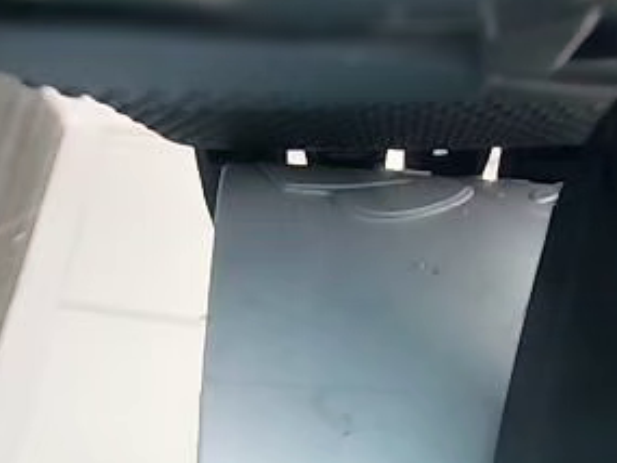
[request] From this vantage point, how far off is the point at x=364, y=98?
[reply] 0.066 meters
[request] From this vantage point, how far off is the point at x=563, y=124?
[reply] 0.070 meters
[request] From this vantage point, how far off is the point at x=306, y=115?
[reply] 0.075 meters
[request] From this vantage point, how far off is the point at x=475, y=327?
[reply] 0.083 meters
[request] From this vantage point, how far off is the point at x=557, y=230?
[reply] 0.060 meters
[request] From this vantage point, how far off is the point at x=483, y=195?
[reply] 0.094 meters
